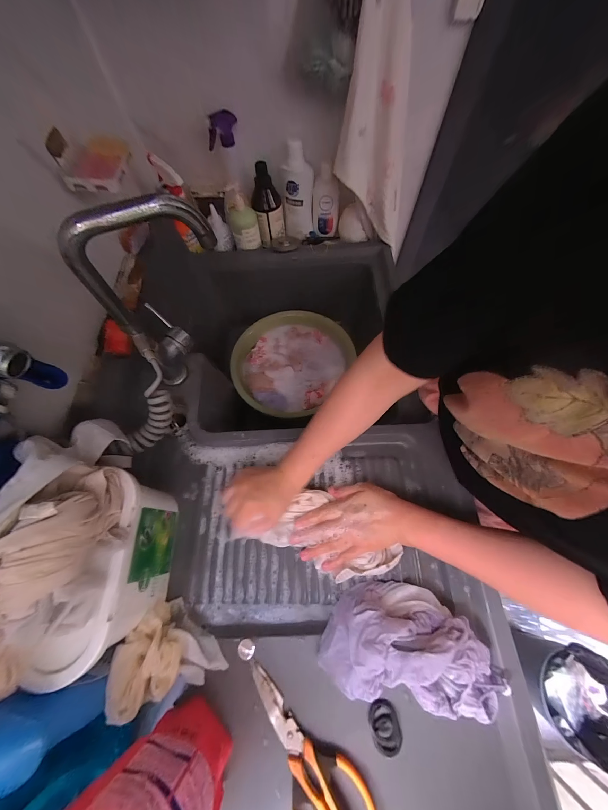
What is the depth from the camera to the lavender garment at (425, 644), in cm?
33.5
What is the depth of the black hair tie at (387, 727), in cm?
32.7
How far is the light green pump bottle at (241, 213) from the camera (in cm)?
72.3
